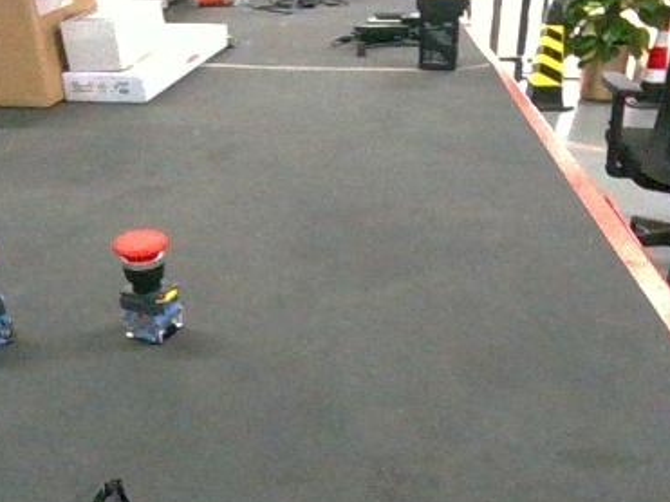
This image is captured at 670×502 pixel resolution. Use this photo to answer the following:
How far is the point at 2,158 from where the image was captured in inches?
38.40

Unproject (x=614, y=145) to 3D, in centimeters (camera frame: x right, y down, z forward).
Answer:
(86.8, -32.5, 228.7)

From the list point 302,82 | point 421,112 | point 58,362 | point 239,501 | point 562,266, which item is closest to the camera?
point 239,501

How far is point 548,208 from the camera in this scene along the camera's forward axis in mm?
822

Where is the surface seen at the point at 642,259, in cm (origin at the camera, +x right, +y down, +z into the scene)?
(29.7, 0.8, 70.0)

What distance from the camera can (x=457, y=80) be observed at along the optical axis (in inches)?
54.45

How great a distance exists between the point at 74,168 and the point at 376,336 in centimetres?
54.3

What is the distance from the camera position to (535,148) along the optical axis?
3.322ft

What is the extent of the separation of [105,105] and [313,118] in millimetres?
343

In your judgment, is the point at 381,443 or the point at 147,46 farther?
the point at 147,46

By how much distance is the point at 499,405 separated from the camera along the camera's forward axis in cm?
47.7

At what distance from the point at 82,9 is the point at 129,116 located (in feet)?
0.900

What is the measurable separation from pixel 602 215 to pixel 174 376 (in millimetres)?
517

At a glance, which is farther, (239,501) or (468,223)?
(468,223)

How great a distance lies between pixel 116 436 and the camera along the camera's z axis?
444 millimetres

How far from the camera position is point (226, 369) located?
514 millimetres

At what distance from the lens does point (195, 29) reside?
1.602 m

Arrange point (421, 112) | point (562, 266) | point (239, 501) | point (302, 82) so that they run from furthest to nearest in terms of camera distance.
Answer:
point (302, 82) → point (421, 112) → point (562, 266) → point (239, 501)

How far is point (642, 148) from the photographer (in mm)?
2191

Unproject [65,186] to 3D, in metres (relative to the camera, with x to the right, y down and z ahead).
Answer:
(-0.317, -0.074, 0.876)

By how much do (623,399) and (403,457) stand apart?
0.167 m

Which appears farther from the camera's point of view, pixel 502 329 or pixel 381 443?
pixel 502 329

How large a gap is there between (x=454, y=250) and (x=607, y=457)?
1.047 ft
